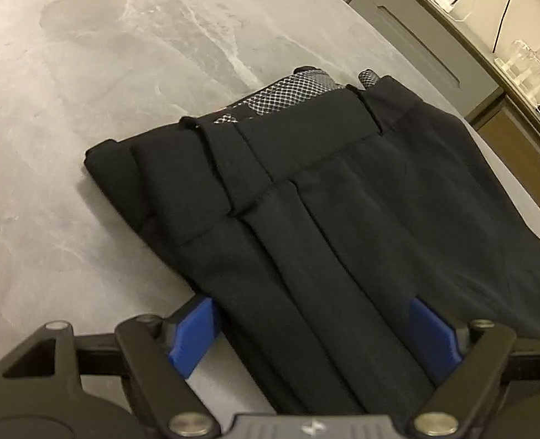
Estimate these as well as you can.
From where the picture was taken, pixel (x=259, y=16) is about 341 millimetres away.
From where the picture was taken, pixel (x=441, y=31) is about 1174 millimetres away.
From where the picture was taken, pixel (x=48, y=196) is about 151 millimetres away.
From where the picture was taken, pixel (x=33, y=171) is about 152 millimetres away.
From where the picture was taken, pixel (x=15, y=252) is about 132 millimetres away.
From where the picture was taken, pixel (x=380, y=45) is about 478 millimetres away.
